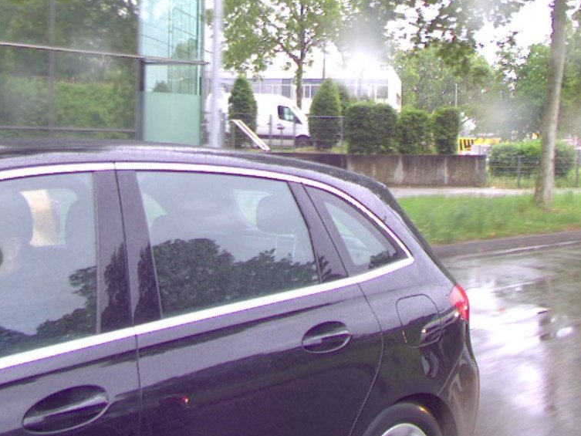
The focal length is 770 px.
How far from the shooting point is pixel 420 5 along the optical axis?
18996 mm

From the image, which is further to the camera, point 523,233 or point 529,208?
point 529,208

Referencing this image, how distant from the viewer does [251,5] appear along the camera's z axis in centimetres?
3861

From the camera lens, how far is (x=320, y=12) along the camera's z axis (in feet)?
125

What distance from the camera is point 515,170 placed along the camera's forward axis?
115 ft

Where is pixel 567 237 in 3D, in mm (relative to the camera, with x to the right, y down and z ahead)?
(5045, 303, 14522)

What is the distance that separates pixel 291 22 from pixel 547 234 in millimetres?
30518

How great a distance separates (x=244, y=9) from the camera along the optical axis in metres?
42.4

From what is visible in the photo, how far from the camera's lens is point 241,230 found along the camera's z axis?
3762mm

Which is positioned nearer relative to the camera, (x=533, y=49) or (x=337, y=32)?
(x=337, y=32)

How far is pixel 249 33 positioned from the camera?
41620 mm

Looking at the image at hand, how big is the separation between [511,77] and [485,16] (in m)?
30.6

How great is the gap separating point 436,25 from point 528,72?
3410 cm

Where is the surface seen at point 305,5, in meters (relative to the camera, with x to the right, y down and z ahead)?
(0.82, -10.97, 40.46)

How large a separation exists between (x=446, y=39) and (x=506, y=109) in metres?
30.2

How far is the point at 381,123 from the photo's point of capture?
90.8 ft

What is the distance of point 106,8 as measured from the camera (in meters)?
29.3

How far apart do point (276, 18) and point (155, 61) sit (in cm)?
2361

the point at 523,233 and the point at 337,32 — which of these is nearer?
the point at 523,233

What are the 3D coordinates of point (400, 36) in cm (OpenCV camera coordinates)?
(278, -443, 1936)

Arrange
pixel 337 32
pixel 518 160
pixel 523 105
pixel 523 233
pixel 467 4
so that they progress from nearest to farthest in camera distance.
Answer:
pixel 523 233
pixel 467 4
pixel 518 160
pixel 337 32
pixel 523 105

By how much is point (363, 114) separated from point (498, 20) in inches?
316

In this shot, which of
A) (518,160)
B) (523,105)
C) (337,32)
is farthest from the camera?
(523,105)
